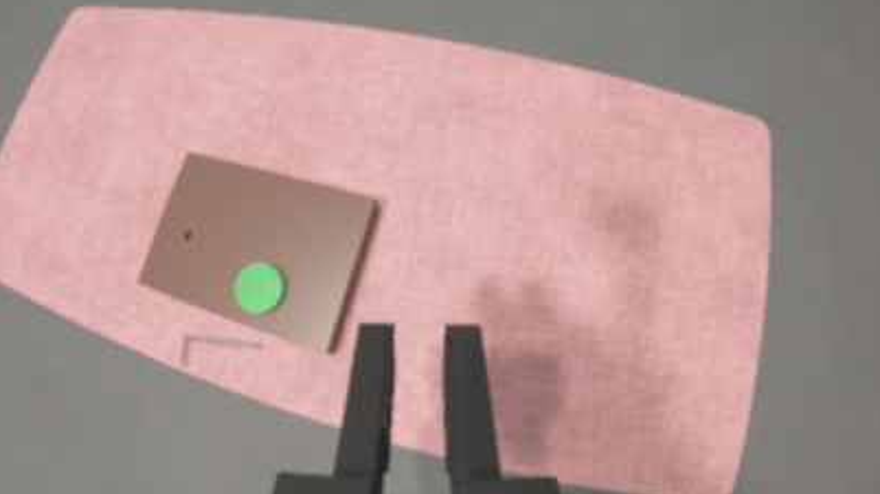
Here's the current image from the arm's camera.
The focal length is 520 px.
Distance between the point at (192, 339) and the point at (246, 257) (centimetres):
6.5 cm
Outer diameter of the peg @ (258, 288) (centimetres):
2.8 cm
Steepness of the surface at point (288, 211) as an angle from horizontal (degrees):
0 deg
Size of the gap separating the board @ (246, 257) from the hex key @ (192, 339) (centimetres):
0.8 cm
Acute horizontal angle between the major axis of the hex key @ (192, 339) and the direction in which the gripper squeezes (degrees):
2 deg
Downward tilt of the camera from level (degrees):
76 deg
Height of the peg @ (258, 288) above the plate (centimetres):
0.7 cm
